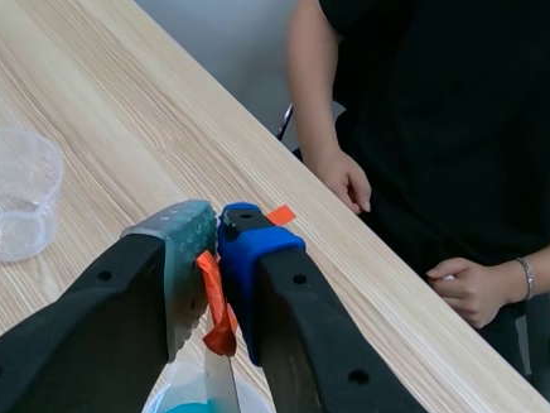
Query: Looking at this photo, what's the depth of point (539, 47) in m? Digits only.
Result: 0.580
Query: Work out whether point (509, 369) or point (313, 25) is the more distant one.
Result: point (313, 25)
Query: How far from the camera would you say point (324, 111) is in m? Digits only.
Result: 0.745
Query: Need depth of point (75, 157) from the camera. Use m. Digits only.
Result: 0.517
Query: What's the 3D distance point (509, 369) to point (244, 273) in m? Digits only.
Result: 0.488
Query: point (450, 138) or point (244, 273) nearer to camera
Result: point (244, 273)
